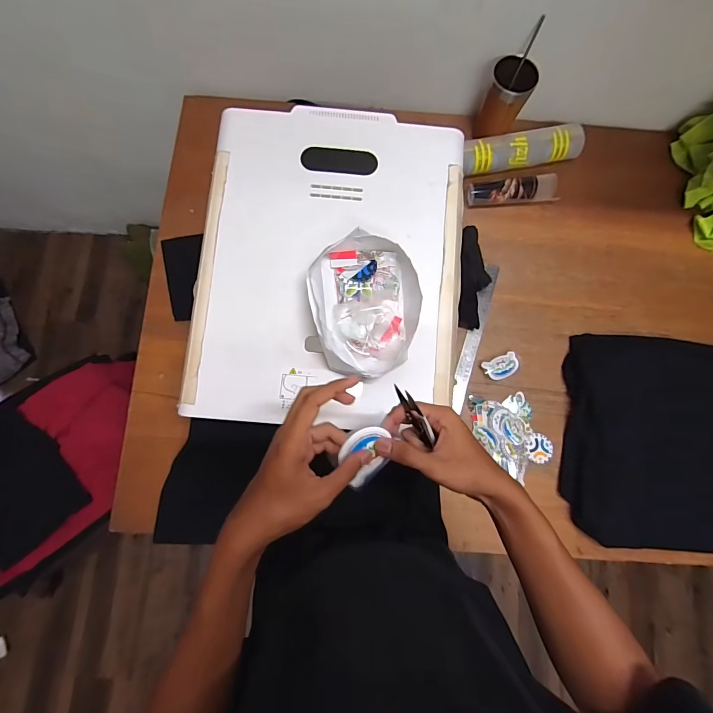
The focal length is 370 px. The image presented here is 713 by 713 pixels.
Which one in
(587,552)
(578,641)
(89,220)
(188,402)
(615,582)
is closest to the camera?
(578,641)

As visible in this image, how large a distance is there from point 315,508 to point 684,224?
37.61 inches

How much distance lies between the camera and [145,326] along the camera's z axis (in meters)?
0.71

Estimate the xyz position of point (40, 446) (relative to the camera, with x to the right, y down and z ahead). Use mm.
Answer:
(-717, 203, 846)

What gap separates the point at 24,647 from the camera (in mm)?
1339

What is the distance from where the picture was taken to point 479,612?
383 mm

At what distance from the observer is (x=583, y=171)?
77.4 cm

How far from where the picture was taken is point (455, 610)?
0.37m

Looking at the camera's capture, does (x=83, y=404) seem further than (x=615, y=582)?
No

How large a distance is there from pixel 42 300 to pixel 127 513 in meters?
1.37

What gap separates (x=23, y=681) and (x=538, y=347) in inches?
80.01

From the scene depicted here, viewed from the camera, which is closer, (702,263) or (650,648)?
(702,263)

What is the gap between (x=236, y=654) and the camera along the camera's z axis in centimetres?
34.2

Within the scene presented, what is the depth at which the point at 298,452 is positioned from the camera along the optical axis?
0.33 m

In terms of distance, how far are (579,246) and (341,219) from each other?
0.52 m

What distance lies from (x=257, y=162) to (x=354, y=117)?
6.94 inches

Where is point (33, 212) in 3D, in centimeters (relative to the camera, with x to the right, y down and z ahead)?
(-137.2, -61.1, 158.3)

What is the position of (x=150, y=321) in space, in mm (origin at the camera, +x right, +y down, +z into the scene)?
(-390, -67, 708)

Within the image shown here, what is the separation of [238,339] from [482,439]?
47.2cm

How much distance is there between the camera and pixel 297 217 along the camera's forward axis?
582 millimetres

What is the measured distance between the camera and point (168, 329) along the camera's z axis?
71.4 cm

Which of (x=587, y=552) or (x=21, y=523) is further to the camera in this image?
(x=21, y=523)

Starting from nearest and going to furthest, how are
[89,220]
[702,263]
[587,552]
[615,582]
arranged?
[587,552] < [702,263] < [615,582] < [89,220]
